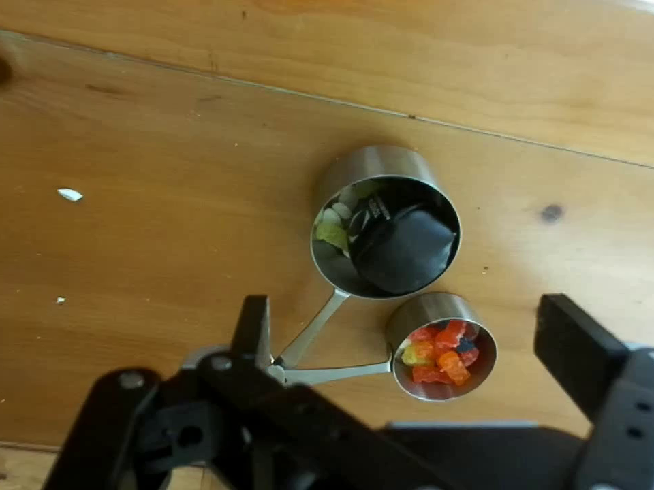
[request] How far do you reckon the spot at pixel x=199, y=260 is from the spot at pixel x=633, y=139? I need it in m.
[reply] Somewhere around 0.280 m.
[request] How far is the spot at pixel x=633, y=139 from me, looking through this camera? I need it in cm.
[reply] It's 30.9 cm away.
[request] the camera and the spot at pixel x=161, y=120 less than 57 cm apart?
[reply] yes
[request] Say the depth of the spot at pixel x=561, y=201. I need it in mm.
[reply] Estimated at 326 mm.
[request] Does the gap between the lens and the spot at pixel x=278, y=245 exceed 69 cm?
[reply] no
